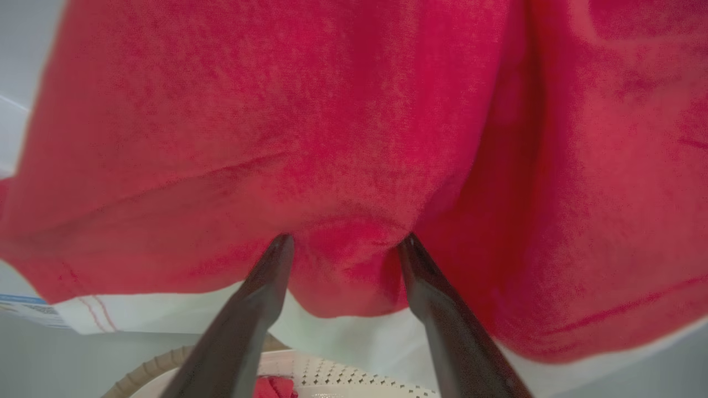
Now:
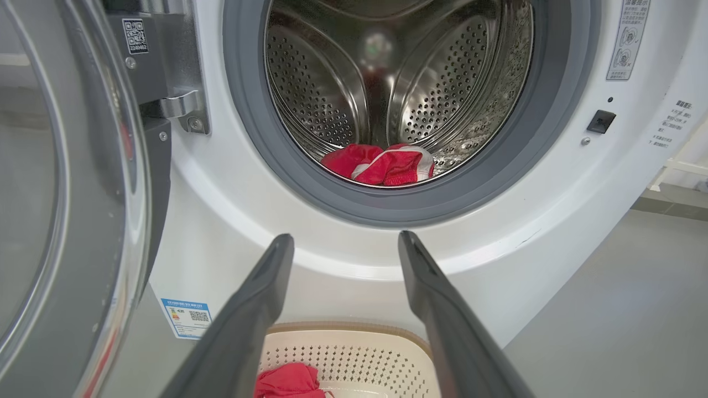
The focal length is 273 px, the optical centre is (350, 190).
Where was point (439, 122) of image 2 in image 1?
out of view
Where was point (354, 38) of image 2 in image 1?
out of view
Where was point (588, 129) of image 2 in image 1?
out of view
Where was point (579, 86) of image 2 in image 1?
out of view
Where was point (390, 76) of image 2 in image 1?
out of view
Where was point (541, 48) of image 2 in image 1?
out of view
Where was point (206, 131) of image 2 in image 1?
out of view
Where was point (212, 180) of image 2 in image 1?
out of view
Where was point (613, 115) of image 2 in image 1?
out of view
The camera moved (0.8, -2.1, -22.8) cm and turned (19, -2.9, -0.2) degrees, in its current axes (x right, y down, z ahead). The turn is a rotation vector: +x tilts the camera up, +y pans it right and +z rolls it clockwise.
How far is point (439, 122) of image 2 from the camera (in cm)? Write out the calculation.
In image 1: out of view, so can't triangulate
Depth by eye ≈ 56.2 cm
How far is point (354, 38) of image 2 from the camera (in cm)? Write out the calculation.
In image 1: out of view, so can't triangulate
Depth by eye ≈ 46.4 cm
